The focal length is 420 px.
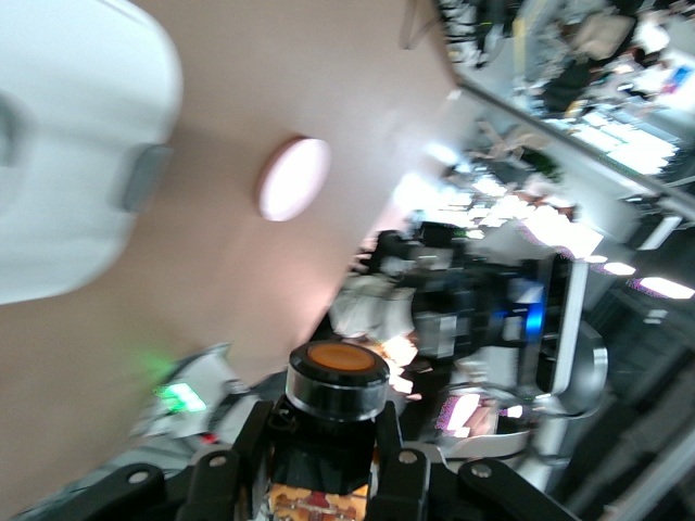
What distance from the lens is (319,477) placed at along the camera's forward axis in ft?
0.430

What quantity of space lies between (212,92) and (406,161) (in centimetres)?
94.1

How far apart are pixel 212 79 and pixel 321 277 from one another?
0.891m

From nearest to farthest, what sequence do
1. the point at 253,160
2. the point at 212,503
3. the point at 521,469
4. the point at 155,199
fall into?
the point at 212,503, the point at 521,469, the point at 155,199, the point at 253,160

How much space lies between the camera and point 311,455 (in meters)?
0.132

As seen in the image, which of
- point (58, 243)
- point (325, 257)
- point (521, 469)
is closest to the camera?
point (58, 243)

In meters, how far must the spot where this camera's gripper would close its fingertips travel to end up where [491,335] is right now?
0.232

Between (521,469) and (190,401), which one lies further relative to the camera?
(190,401)

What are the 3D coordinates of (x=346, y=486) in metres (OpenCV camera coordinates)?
(-0.001, 0.069, 0.130)

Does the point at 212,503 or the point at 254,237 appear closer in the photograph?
the point at 212,503

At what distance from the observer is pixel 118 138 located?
320 mm

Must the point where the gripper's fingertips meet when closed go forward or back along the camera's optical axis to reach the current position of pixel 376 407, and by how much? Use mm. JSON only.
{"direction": "back", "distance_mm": 27}

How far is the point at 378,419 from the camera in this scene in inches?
5.62

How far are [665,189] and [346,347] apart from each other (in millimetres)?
1247

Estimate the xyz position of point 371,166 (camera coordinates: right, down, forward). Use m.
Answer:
(0.059, -0.276, 1.181)

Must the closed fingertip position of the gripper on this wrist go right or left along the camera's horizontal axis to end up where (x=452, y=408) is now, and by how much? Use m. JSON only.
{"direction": "right", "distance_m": 0.096}

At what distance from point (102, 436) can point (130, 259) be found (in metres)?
0.449

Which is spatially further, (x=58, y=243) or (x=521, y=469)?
(x=521, y=469)

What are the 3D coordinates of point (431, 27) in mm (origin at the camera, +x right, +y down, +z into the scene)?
(191, -561, 986)

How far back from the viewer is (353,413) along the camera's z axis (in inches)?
5.17

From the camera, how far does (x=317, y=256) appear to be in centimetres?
124.2

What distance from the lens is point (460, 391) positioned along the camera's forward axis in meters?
0.357

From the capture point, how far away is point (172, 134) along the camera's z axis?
545 millimetres

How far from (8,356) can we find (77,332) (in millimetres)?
87

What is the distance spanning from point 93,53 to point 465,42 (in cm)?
110.4

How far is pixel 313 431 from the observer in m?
0.136

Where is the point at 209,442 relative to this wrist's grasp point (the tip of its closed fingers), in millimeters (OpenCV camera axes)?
(-303, 330, 762)
